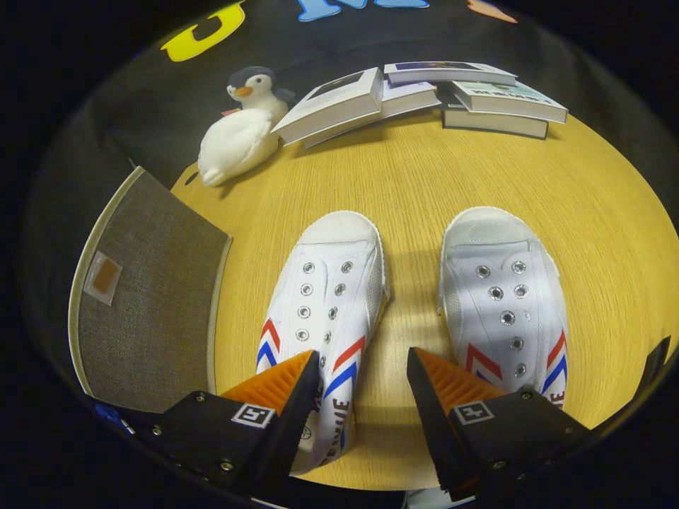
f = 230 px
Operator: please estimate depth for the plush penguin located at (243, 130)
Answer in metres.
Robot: 0.319 metres.
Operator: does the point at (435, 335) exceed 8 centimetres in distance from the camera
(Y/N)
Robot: Y.
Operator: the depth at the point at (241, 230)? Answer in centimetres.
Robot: 31.4 centimetres.
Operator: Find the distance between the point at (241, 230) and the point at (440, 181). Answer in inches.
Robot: 10.7 inches.
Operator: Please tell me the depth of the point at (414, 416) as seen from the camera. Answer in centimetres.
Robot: 13.0 centimetres.
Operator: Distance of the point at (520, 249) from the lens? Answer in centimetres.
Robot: 11.5 centimetres.
